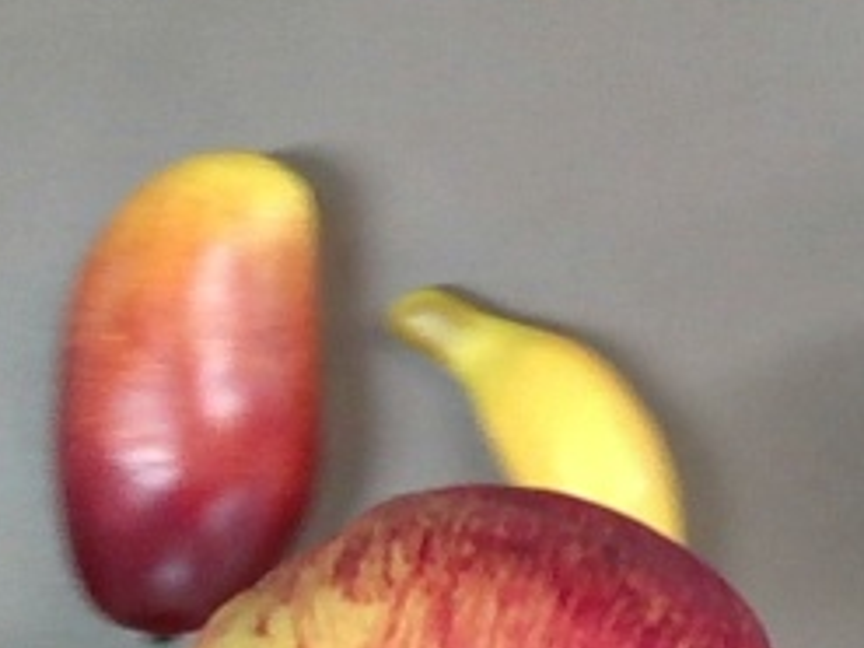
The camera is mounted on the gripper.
To grab the banana at x=571, y=429 from the side while staying clear of the red-and-yellow fruit at x=190, y=338, approach from its left or right side, camera's view?
[a] left
[b] right
b

In standard image pixel coordinates, would the check x(the red-and-yellow fruit at x=190, y=338) > x(the banana at x=571, y=429) pass?
[a] yes
[b] no
b

